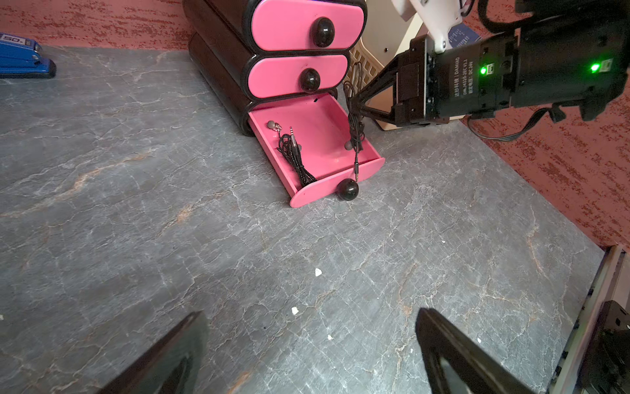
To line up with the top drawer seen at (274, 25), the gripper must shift left.
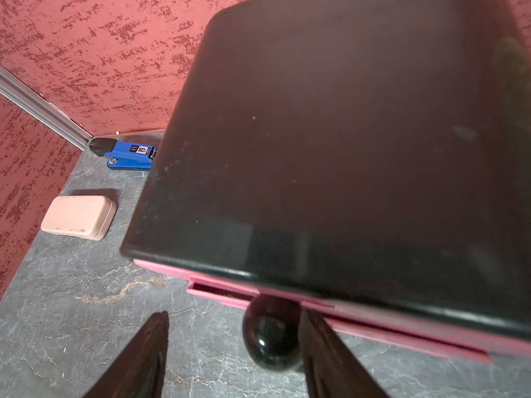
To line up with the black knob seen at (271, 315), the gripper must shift right.
